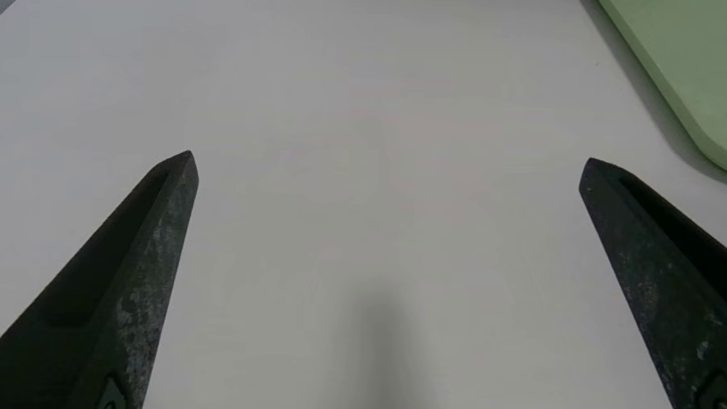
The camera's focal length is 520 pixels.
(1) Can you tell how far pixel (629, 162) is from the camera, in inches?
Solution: 10.5 inches, roughly.
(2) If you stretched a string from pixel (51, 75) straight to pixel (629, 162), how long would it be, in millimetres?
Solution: ~323 millimetres
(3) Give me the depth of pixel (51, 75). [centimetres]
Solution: 29.3 centimetres, roughly.
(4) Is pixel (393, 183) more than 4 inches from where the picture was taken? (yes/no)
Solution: yes
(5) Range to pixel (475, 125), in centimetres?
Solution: 27.9 centimetres or so.
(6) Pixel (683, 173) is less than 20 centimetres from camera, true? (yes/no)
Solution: no
